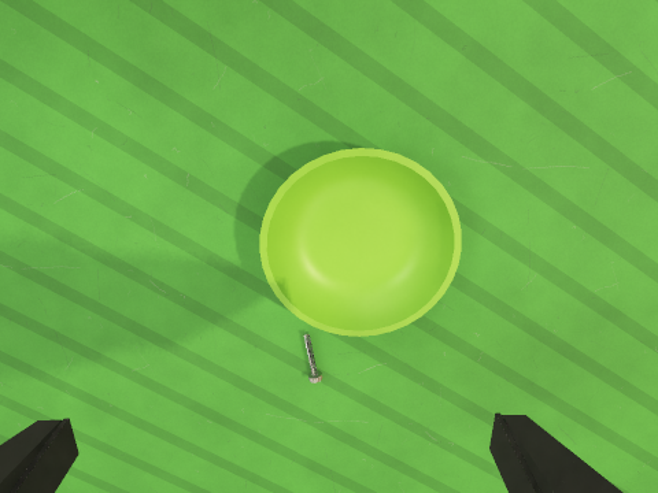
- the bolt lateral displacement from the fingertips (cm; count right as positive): +0.6
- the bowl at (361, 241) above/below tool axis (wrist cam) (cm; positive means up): +1.2
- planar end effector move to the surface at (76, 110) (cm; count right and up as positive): -9.3, +6.8
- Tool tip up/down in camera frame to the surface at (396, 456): down
